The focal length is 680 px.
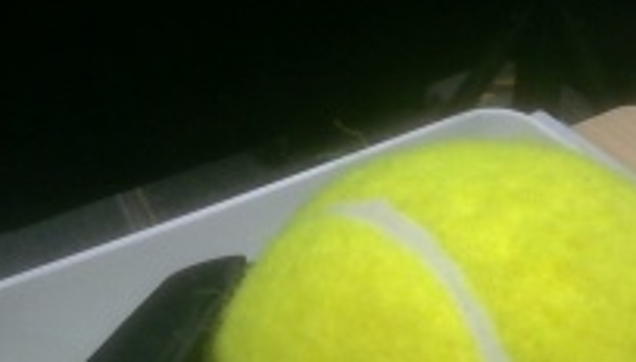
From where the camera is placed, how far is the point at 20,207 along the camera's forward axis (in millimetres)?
1191

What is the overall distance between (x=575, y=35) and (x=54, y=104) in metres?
0.969

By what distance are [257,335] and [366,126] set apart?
4.533 feet

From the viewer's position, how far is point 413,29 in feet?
4.398

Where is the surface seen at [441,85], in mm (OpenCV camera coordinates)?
(268, -203, 1461)

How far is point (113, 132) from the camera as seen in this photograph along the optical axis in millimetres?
1187

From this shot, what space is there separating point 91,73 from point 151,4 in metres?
0.140

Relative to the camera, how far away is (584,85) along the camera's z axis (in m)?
1.373

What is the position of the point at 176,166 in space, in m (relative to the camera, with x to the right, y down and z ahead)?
(-0.251, -0.022, 1.285)

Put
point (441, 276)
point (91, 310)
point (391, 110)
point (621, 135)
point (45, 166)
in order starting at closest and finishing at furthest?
point (441, 276), point (91, 310), point (621, 135), point (45, 166), point (391, 110)

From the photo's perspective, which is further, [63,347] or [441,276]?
[63,347]

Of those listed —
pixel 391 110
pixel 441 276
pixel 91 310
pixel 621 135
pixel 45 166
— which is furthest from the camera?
pixel 391 110

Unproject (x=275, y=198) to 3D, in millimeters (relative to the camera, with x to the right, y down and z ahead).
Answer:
(-14, 7, 248)

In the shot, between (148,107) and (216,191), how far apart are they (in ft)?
1.013

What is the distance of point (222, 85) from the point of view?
1.230 m

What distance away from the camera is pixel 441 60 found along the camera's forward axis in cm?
141.7

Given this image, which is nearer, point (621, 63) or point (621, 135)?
point (621, 135)

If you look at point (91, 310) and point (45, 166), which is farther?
point (45, 166)

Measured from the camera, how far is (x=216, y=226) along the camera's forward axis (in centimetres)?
24.2

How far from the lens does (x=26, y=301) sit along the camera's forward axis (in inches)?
8.78

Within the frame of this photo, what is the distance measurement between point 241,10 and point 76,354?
3.233ft

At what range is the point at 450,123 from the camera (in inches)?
10.62
